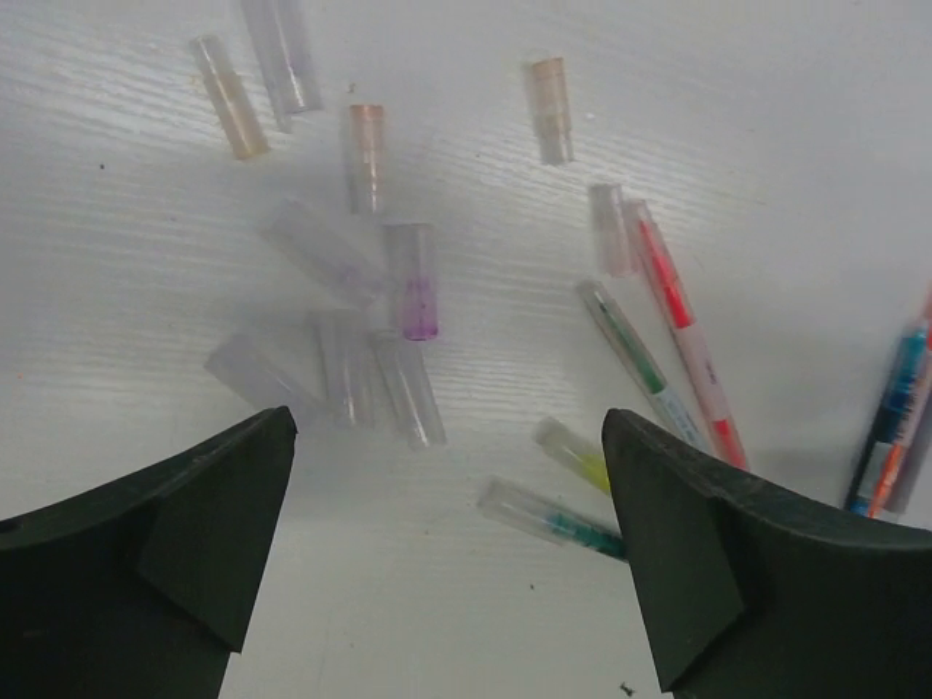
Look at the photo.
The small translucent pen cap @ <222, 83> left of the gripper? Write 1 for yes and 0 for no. 1
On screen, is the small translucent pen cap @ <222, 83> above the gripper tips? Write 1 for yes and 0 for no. 1
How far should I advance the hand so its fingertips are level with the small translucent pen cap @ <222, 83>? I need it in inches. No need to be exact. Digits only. 3
